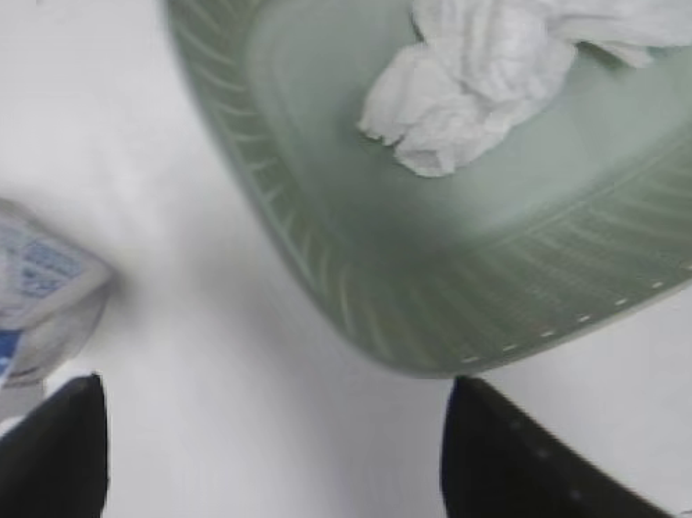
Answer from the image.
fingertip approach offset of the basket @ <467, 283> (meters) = 0.126
